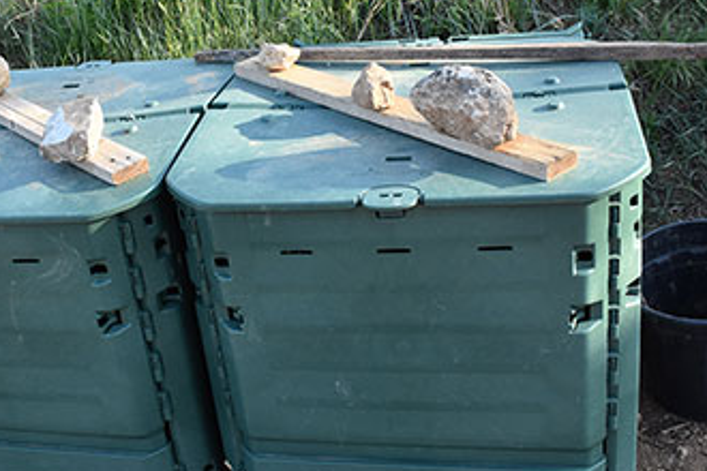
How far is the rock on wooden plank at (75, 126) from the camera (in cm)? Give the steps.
Endpoints: (79, 96), (79, 165)
Actual size: about 17.6 cm
Size in pixels = 165 - 96 = 69 px
Focal length: about 990 px
Distance from the camera = focal length * actual size / size in pixels = 990 * 17.6 / 69 = 252.5 cm
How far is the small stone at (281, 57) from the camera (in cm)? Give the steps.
Endpoints: (257, 57), (300, 57)
Actual size: about 12.7 cm
Size in pixels = 300 - 257 = 43 px
Distance from the camera = focal length * actual size / size in pixels = 990 * 12.7 / 43 = 292.4 cm
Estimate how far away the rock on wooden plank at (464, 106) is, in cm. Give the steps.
Endpoints: (410, 89), (518, 126)
Actual size: about 26.3 cm
Size in pixels = sqrt((518 - 410)^2 + (126 - 89)^2) = 114 px
Distance from the camera = focal length * actual size / size in pixels = 990 * 26.3 / 114 = 228.4 cm
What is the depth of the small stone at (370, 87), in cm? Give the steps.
Endpoints: (373, 62), (373, 111)
Actual size: about 12.4 cm
Size in pixels = 111 - 62 = 49 px
Distance from the camera = focal length * actual size / size in pixels = 990 * 12.4 / 49 = 250.5 cm
